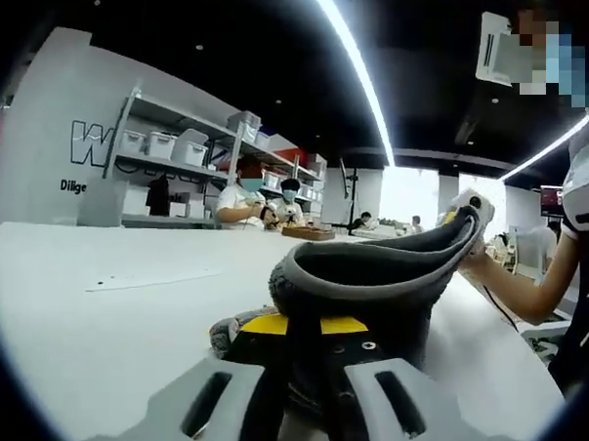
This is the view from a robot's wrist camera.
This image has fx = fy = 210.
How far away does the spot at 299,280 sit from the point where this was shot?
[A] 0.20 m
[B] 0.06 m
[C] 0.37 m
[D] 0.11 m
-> [D]
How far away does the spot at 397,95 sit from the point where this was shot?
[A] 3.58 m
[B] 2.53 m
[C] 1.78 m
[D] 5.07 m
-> [B]
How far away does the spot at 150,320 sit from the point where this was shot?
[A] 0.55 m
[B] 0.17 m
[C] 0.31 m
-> [B]
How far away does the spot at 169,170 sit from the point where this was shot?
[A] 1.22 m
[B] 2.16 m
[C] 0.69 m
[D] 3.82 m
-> [B]
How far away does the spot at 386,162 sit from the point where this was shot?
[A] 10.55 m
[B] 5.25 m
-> [B]
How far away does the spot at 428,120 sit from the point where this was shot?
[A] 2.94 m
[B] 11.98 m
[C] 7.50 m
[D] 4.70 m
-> [A]
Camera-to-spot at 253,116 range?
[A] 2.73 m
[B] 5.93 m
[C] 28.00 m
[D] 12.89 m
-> [A]
